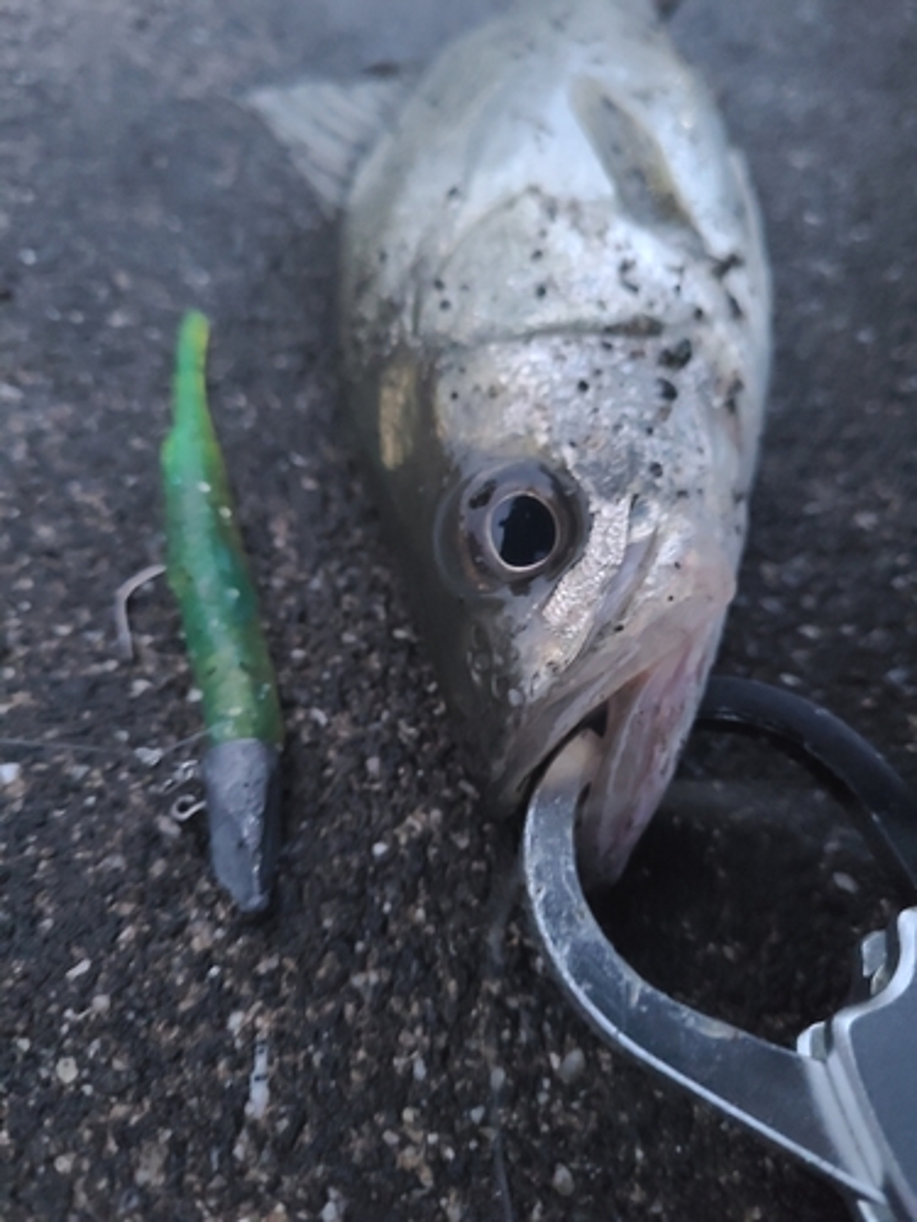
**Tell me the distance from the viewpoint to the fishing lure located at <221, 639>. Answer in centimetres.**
about 24.3 centimetres

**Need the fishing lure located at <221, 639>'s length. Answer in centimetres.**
about 10.0 centimetres

